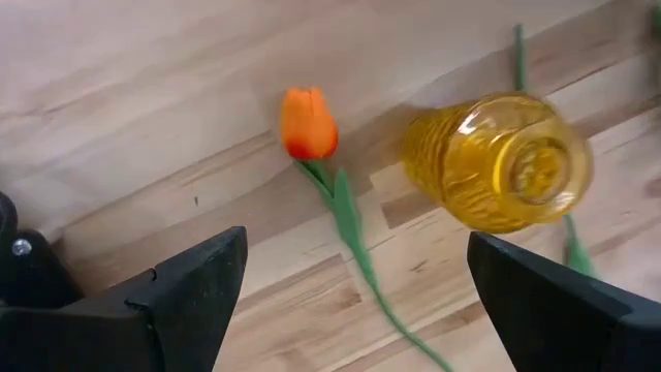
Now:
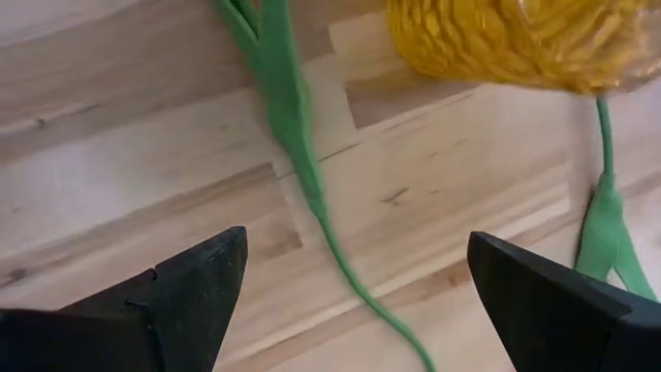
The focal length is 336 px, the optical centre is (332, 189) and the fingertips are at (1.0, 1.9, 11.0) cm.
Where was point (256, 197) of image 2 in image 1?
[333, 273]
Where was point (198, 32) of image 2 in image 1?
[298, 191]
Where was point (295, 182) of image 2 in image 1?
[355, 263]
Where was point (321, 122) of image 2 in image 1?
[368, 227]
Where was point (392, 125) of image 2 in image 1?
[413, 224]
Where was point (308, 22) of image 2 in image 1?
[357, 174]
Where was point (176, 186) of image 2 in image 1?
[289, 271]
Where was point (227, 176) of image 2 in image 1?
[317, 262]
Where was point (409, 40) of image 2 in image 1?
[414, 178]
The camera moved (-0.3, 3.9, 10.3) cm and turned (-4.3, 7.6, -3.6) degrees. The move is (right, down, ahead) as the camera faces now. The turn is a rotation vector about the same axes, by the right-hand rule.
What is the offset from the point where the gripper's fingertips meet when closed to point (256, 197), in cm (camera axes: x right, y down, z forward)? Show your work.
In image 1: (333, 273)
Lens distortion: small
Without the rotation = (333, 273) rotated by (4.3, -7.6, 3.6) degrees = (284, 246)
Shift in y = 246 - 197 = 49 px
Pixels from centre = 246 - 189 = 57 px
Depth = (focal length × move down - pixels from centre × move ahead) / shift = (336 × 3.9 - 57 × 10.3) / 49 = (1310.4 - 587.1) / 49 = 723.3 / 49 = 14.8 cm
Right of the camera = (x - centre x) × depth / focal length = (256 - 332) × 14.8 / 336 = -3.3 cm
Down from the camera = (y - centre y) × depth / focal length = (197 - 189) × 14.8 / 336 = 0.4 cm
Offset = (right, down, depth) - fingertips = (-3.3, 0.4, 14.8) - (1.0, 1.9, 11.0) = (-4.3, -1.5, 3.8) cm
Between the fingers? no
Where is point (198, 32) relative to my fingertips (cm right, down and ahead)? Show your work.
In image 1: (298, 191)
Lens distortion: small
Without the rotation = (298, 191) rotated by (4.3, -7.6, 3.6) degrees = (253, 162)
Shift in y = 162 - 32 = 130 px
Pixels from centre = 162 - 189 = -27 px
Depth = (focal length × move down - pixels from centre × move ahead) / shift = (336 × 3.9 - (-27) × 10.3) / 130 = (1310.4 - (-278.1)) / 130 = 1588.5 / 130 = 12.2 cm
Right of the camera = (x - centre x) × depth / focal length = (198 - 332) × 12.2 / 336 = -4.9 cm
Down from the camera = (y - centre y) × depth / focal length = (32 - 189) × 12.2 / 336 = -5.7 cm
Offset = (right, down, depth) - fingertips = (-4.9, -5.7, 12.2) - (1.0, 1.9, 11.0) = (-5.9, -7.6, 1.2) cm
Between the fingers? no
